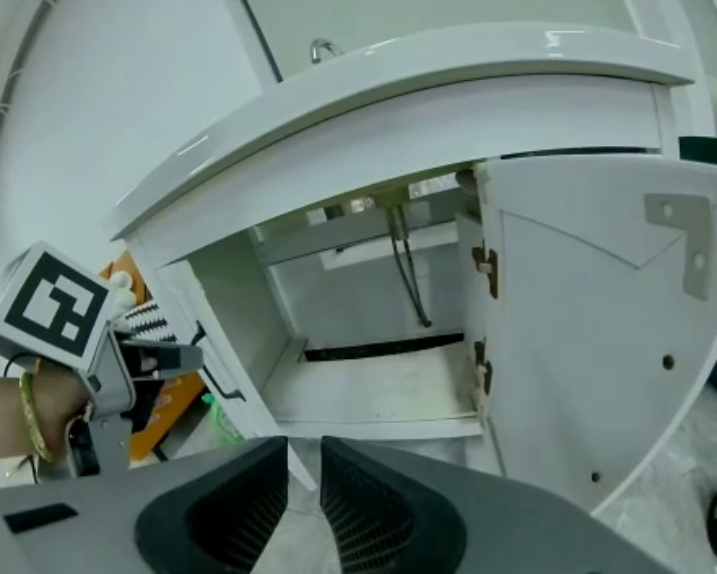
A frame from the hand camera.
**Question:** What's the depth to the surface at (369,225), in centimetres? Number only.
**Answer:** 76.7

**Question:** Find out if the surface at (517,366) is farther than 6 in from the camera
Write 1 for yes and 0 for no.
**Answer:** 1

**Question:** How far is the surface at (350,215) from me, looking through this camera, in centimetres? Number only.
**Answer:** 76.4

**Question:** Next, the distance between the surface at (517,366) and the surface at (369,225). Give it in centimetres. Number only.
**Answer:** 59.0

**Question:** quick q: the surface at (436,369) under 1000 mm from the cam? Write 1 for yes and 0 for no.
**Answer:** 1

